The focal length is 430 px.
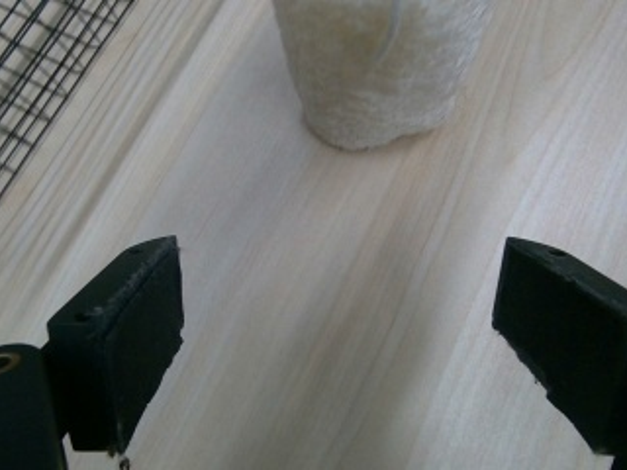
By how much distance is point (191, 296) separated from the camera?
0.527ft

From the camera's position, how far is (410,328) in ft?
0.510

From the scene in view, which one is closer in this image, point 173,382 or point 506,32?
point 173,382

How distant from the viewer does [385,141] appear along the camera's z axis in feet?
0.533

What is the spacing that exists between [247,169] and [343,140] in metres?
0.040

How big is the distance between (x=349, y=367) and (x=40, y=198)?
0.142m

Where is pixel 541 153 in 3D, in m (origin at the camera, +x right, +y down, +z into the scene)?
(0.089, -0.032, 0.168)

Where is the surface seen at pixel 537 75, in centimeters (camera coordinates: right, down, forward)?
(9.1, -6.5, 17.5)

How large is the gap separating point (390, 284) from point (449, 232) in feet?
0.100

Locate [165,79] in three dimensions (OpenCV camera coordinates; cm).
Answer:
(-6.4, -6.7, 18.1)

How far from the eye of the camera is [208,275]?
0.532 feet

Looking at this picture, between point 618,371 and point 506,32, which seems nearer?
point 618,371

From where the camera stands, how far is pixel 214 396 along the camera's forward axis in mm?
153

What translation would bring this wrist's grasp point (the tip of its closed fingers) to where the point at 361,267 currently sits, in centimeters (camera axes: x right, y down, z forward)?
(1.1, 0.5, 4.7)

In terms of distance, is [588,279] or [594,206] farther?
[594,206]

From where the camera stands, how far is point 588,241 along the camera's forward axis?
0.160 metres

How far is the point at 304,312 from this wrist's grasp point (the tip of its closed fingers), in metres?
0.050

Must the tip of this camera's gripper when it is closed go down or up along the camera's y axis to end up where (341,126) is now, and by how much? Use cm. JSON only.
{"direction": "up", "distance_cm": 4.6}

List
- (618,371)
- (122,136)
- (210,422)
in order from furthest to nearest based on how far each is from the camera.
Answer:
(122,136)
(210,422)
(618,371)

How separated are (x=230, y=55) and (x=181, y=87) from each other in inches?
0.99

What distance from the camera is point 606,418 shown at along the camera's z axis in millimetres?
69

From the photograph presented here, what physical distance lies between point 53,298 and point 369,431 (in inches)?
5.09

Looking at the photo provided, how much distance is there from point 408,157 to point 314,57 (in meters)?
0.065

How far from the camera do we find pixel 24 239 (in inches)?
6.61

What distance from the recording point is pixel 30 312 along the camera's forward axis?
6.35 inches

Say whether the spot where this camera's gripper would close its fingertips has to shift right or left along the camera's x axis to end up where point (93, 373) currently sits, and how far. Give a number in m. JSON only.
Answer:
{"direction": "left", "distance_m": 0.040}

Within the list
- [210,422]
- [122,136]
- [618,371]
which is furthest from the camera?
[122,136]
